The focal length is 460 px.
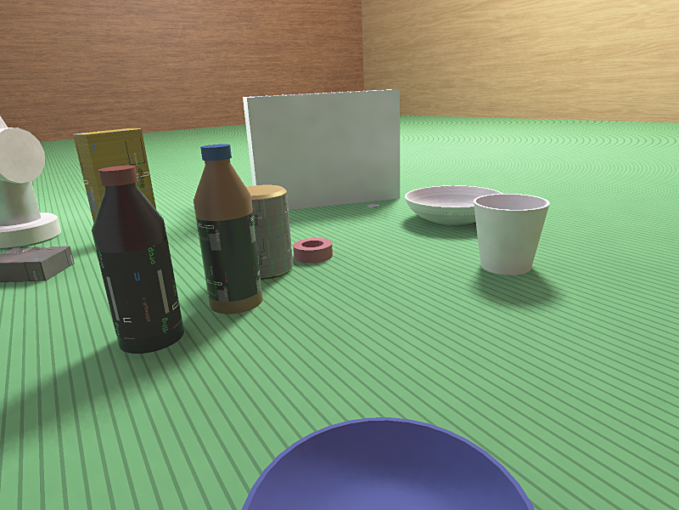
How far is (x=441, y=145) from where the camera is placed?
1.80 m

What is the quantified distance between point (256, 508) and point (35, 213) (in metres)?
0.78

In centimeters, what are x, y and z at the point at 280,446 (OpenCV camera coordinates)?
(-4.0, 13.0, 31.4)

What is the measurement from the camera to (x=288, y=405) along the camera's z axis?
1.164 feet

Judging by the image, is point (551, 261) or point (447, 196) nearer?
point (551, 261)

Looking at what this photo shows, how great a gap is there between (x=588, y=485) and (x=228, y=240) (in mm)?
367

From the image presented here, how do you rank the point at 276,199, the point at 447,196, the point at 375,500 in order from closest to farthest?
the point at 375,500, the point at 276,199, the point at 447,196

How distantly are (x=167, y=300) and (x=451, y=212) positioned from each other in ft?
1.52

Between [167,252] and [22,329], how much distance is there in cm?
20.6

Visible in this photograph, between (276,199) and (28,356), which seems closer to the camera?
(28,356)

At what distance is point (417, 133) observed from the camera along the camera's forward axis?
2.29m

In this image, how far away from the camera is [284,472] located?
0.27 metres

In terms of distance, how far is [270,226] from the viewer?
0.57 meters

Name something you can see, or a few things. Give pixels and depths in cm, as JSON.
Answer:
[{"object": "cup", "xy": [509, 231], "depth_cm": 54.6}, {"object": "box", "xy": [34, 263], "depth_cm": 62.2}, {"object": "bowl", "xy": [446, 199], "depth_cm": 87.7}, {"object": "bottle", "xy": [227, 235], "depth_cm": 47.9}]

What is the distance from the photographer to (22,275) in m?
0.63

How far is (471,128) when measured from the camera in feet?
7.88

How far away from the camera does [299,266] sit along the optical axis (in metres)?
0.64

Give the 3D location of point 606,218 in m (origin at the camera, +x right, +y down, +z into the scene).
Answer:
(0.449, -0.061, 0.778)
